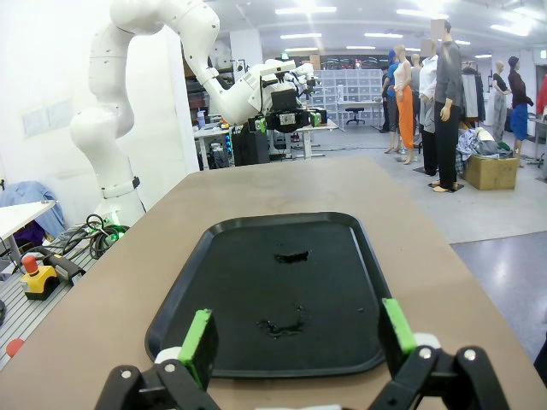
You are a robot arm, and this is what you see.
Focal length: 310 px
(1) i need the depth for the spot at [426, 160]
I need it in cm. Round it.
Solution: That's 326 cm.
(2) I'd like to know the distance between the spot at [488, 276] and the tray at [342, 224]. I need it in cm. Round it.
Solution: Roughly 169 cm in a straight line.
(3) What is the depth value of the spot at [42, 162], in cm? Round it.
Solution: About 200 cm.
(4) Say whether the tray at [342, 224] is located less than 20 cm from the camera that shot this. Answer yes or no.
Solution: no
(5) I need the actual distance from the spot at [258, 39] to the spot at [42, 162], not the on-screen one. I need it in cm. Round it.
Solution: Close to 435 cm.
(6) What is the distance between the camera and the spot at [258, 39], in cm? Round it.
Solution: The spot at [258, 39] sits about 498 cm away.
(7) For this image, determine the depth of the spot at [472, 282]. I need it in cm. Round it.
Solution: 30 cm from the camera.
